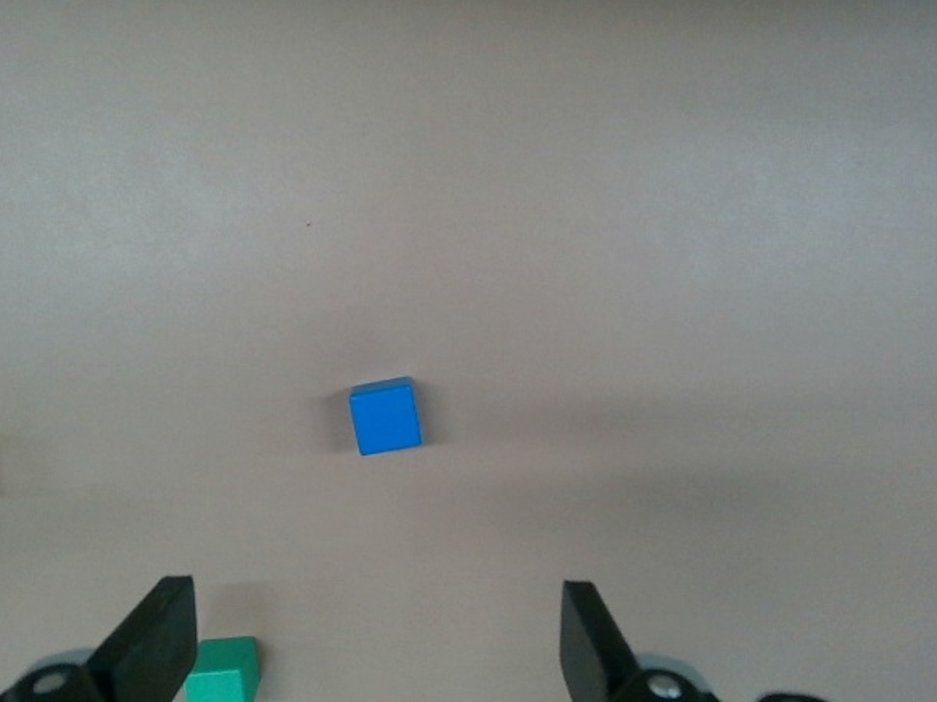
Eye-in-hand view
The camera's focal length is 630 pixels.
[request] Relative to the gripper, is the cube at pixel (222, 680) on the left? Reply YES or NO.
[reply] YES
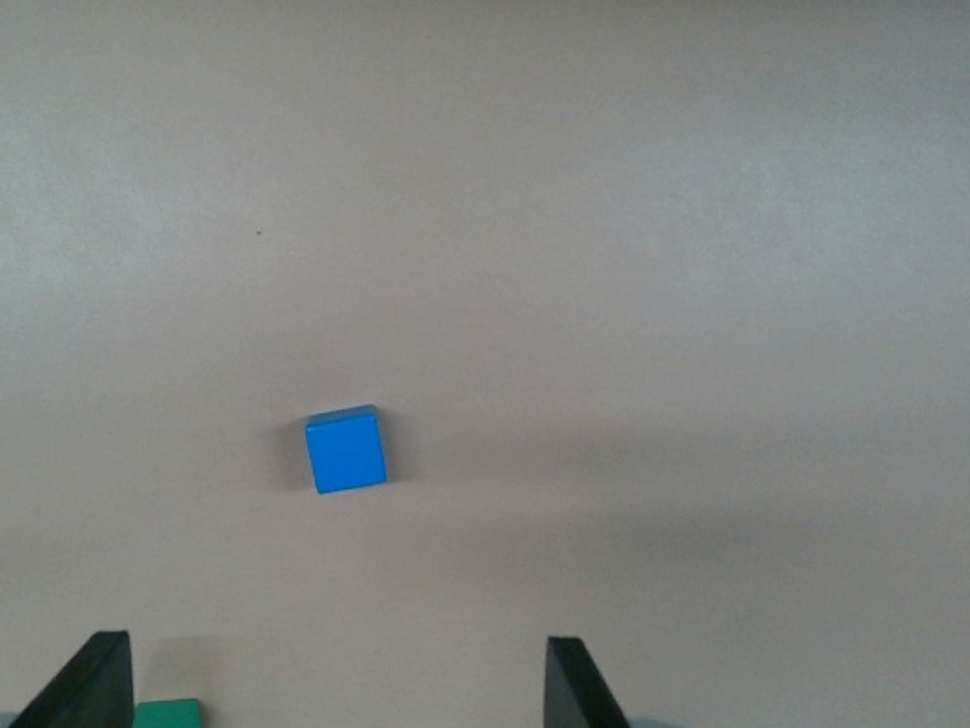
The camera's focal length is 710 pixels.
[request] Relative to the gripper, is the blue block at pixel (344, 448) on the left? Reply YES or NO.
[reply] YES
